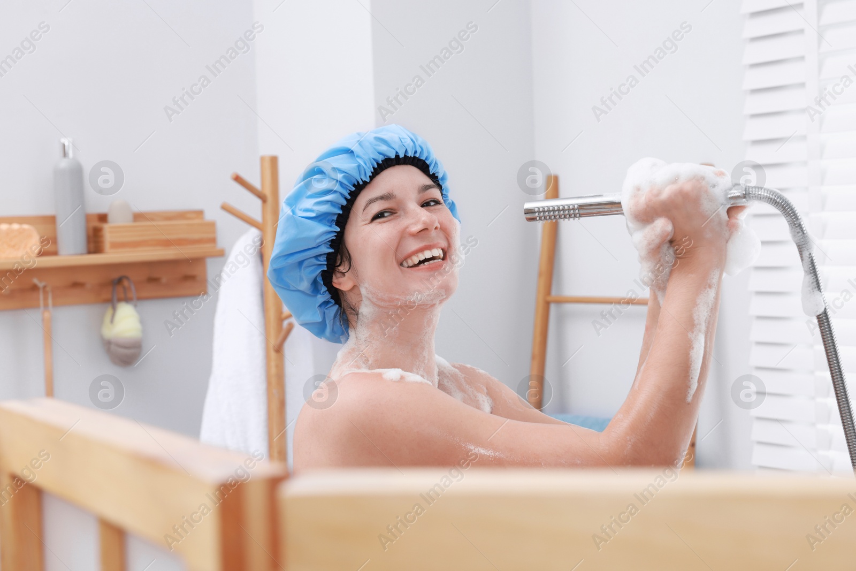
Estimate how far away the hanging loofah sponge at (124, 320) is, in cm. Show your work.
Edge pixels: (122, 275), (122, 366)
Real span ≈ 23.5 cm
Span in the image = 366 − 275 = 91 px
Focal length ≈ 730 px
Distance from the camera = focal length × real span / span in the image = 730 × 23.5 / 91 = 188.5 cm
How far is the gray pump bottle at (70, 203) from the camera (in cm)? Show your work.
Edge pixels: (66, 137), (72, 254)
Real span ≈ 29.2 cm
Span in the image = √((72 − 66)² + (254 − 137)²) = 117 px
Distance from the camera = focal length × real span / span in the image = 730 × 29.2 / 117 = 182.2 cm
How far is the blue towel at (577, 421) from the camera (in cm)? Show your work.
Edge pixels: (550, 415), (609, 422)
Real span ≈ 15.5 cm
Span in the image = √((609 − 550)² + (422 − 415)²) = 59 px
Distance from the camera = focal length × real span / span in the image = 730 × 15.5 / 59 = 191.8 cm
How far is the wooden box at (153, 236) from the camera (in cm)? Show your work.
Edge pixels: (92, 238), (215, 233)
Real span ≈ 33.0 cm
Span in the image = √((215 − 92)² + (238 − 233)²) = 123 px
Distance from the camera = focal length × real span / span in the image = 730 × 33.0 / 123 = 195.9 cm
